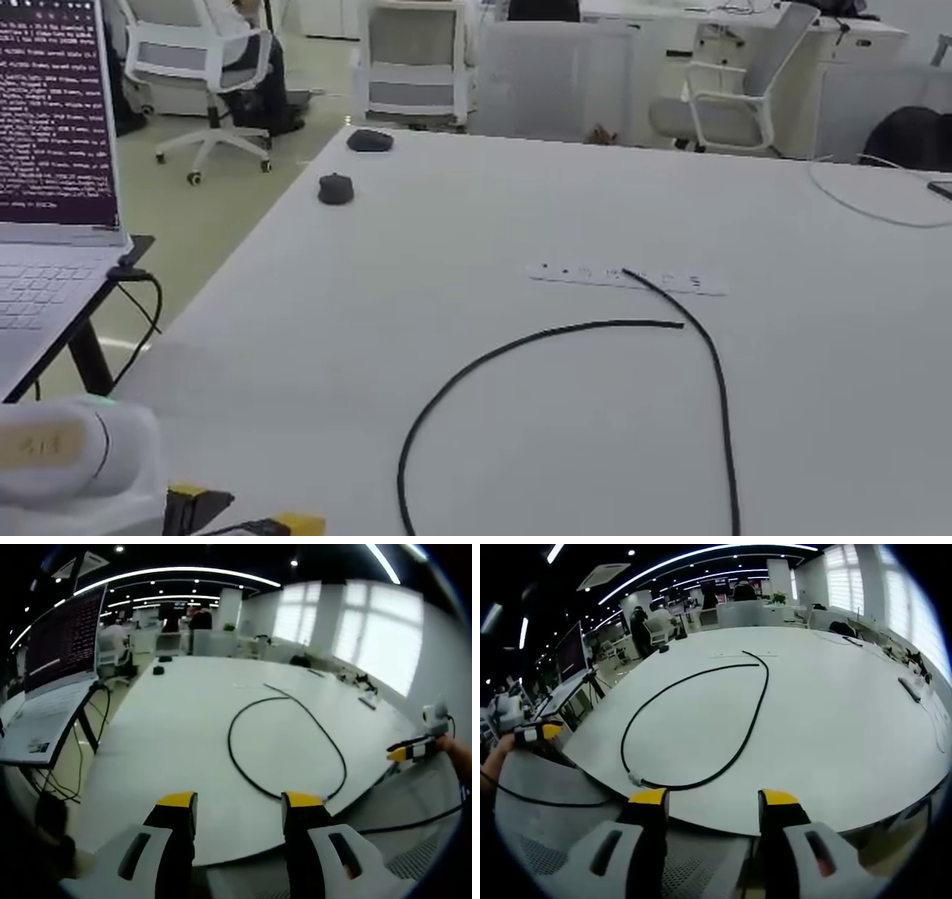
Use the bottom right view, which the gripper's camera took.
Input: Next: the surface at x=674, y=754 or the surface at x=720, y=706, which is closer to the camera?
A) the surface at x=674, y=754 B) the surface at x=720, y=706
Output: A
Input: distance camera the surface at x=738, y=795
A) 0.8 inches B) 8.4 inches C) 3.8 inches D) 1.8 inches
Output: B
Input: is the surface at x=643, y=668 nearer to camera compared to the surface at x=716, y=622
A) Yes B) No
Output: A
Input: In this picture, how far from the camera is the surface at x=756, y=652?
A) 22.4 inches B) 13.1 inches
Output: A
